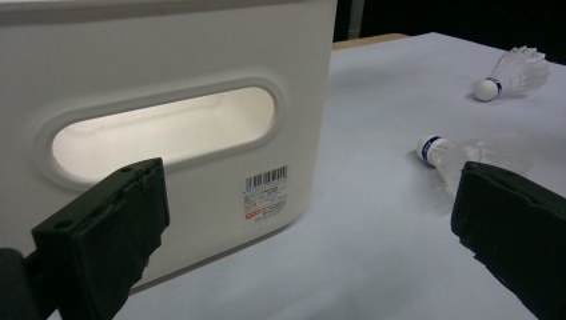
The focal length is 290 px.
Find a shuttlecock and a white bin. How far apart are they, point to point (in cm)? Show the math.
Shuttlecock: at (519, 74), depth ≈ 35.5 cm
White bin: at (183, 82), depth ≈ 10.6 cm
Difference across the image ≈ 34.1 cm
Depth difference = 35.5 - 10.6 = 24.9 cm
Distance = √(difference across the image² + depth difference²) = √(34.1² + 24.9²) = 42.2 cm
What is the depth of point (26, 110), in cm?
8.7
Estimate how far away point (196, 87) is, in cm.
11.0
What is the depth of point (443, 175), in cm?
23.3
